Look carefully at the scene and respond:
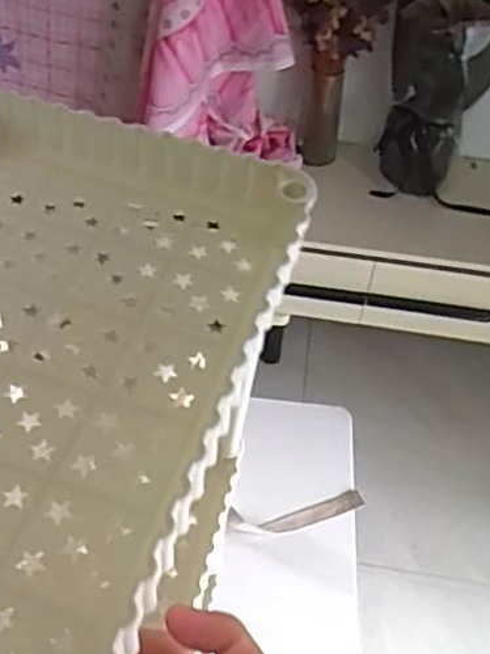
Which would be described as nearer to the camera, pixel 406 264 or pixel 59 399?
pixel 59 399

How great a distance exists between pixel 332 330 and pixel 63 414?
1476 millimetres

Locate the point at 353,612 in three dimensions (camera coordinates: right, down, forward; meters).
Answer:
(0.144, 0.383, 1.010)

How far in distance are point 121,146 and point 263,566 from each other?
78.5 centimetres

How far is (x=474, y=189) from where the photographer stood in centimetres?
169.8

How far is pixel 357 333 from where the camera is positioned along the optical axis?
1743 millimetres

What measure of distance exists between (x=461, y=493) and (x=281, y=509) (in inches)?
27.12

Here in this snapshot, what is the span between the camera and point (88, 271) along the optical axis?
0.36 m

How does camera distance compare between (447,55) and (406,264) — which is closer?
(447,55)

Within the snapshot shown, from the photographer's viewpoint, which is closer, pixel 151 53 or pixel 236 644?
pixel 236 644

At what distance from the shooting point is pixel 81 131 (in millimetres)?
389

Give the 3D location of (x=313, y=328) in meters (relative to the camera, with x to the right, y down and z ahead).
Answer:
(0.161, 0.003, 1.758)

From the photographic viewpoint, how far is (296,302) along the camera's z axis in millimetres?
1656

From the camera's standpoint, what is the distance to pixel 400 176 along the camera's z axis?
5.374 feet

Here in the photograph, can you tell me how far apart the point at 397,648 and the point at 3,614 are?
53.09 inches

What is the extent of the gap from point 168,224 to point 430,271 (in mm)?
1268

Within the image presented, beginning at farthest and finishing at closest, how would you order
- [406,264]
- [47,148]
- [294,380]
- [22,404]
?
[294,380], [406,264], [47,148], [22,404]

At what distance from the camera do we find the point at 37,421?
0.985 ft

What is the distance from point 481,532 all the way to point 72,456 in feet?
4.78

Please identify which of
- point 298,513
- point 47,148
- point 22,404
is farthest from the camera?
point 298,513

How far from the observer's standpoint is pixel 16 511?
27.5 cm

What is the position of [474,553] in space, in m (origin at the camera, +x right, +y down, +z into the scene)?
(0.469, 0.463, 1.553)

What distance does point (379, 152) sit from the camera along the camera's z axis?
1601 mm
